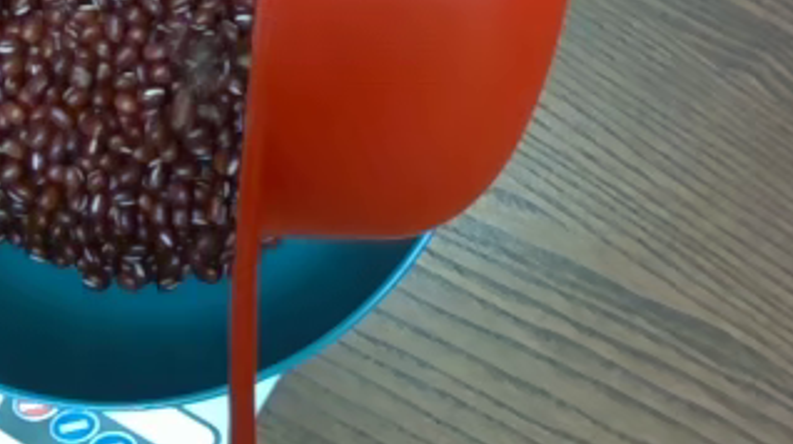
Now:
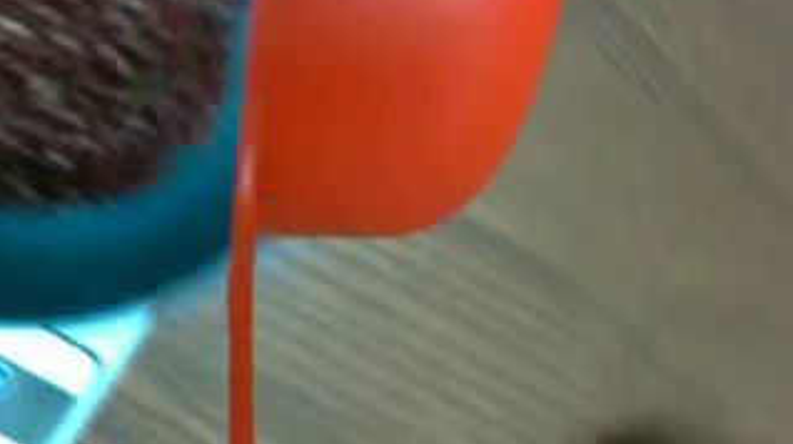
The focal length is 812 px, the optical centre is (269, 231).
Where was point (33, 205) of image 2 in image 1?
[144, 281]
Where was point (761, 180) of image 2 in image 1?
out of view
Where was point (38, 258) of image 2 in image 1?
[145, 334]
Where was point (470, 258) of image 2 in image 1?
[622, 328]
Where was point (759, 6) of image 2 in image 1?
out of view
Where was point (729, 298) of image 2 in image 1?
out of view
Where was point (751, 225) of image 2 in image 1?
out of view
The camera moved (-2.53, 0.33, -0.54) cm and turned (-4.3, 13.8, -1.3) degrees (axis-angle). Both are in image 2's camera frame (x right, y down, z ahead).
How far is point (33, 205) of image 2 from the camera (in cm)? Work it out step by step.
In image 1: (144, 281)
Lens distortion: small
Without the rotation = (144, 281) rotated by (4.3, -13.8, 1.3) degrees = (-68, 216)
Shift in x = -68 − 33 = -101 px
Pixels from centre = -68 − 269 = -337 px
Depth = (focal length × move right − pixels from centre × move ahead) / shift = (812 × (-2.53) − (-337) × (-0.54)) / (-101) = (-2054.36 − 181.98) / (-101) = -2236.34 / (-101) = 22.1 cm
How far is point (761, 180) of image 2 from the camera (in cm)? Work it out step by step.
In image 1: out of view, so can't triangulate
Depth by eye ≈ 34.1 cm
